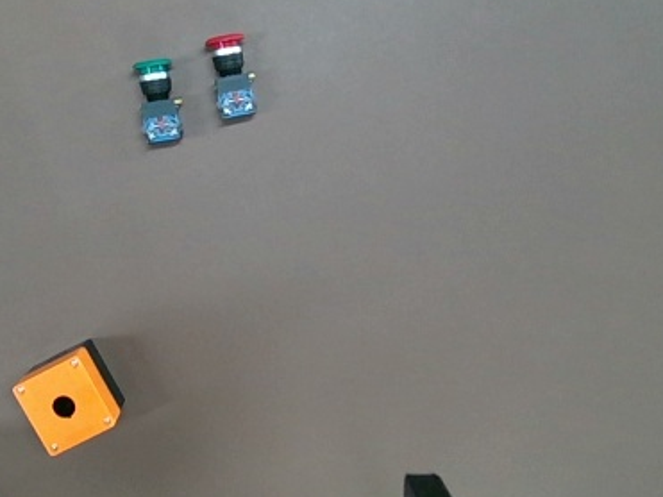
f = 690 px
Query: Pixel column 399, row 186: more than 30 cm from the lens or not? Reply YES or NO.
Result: YES
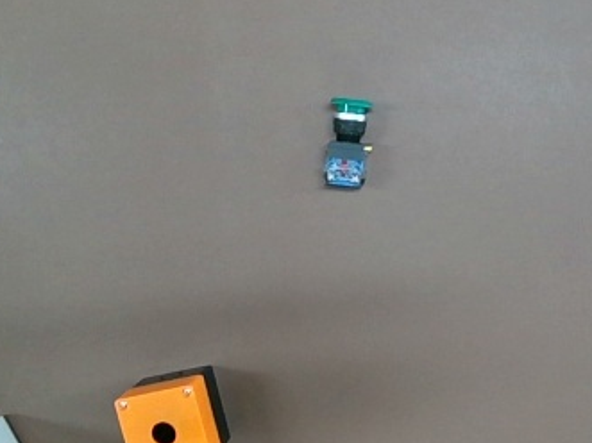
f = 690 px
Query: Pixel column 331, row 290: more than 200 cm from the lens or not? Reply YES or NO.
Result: NO
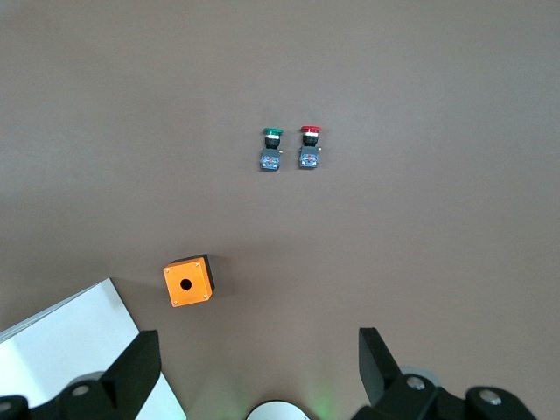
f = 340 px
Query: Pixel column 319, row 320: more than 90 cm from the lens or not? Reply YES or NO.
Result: NO
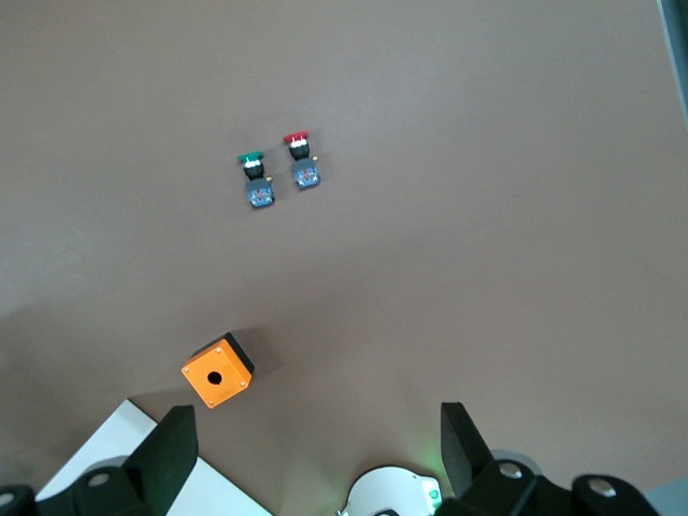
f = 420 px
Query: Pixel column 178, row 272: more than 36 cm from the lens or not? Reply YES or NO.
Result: YES
